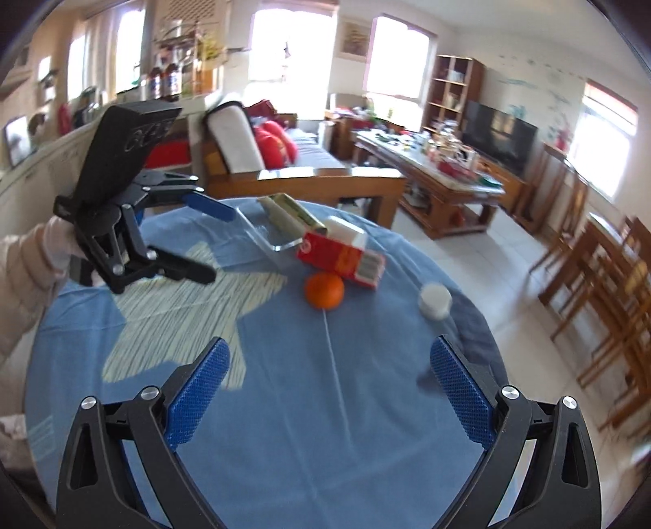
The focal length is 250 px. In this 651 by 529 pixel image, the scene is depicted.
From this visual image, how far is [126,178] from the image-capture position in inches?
5.37

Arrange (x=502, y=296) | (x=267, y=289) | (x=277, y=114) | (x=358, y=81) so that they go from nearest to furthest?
(x=267, y=289)
(x=502, y=296)
(x=277, y=114)
(x=358, y=81)

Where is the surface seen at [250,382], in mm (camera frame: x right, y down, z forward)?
(-61, 89, 181)

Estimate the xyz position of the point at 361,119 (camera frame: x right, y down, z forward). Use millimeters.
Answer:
(433, -1918, 2736)

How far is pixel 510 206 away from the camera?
8.283ft

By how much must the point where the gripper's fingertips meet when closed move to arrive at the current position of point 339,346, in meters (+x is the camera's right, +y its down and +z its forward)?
(0.010, 0.029, 0.087)

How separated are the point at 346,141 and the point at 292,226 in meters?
2.86

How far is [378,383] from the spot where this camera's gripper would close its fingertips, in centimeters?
9.4

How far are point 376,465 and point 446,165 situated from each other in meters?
2.02

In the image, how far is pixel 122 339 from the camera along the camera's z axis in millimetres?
182

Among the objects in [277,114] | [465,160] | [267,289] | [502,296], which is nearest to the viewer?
[267,289]

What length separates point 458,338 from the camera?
227 mm

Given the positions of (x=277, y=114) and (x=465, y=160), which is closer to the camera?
(x=465, y=160)

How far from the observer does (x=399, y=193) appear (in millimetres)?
1113

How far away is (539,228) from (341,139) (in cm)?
273.4

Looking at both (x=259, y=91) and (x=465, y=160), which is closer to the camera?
(x=465, y=160)

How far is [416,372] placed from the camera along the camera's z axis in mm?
200

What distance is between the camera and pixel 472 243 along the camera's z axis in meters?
1.85

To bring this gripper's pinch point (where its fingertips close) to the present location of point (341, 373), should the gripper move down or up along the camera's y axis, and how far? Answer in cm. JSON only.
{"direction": "down", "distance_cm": 4.7}

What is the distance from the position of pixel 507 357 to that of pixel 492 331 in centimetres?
18.6

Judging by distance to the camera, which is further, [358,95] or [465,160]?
[358,95]

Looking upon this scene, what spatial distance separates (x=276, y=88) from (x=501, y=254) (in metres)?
3.35

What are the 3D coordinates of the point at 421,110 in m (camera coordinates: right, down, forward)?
(1.678, -2.859, 3.566)

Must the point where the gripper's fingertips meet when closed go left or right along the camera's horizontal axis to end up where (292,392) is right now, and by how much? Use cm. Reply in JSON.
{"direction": "left", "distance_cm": 2.8}

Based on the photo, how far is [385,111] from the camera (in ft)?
11.20

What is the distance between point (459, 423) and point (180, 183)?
0.34 metres

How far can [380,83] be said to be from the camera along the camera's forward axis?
3.08 m
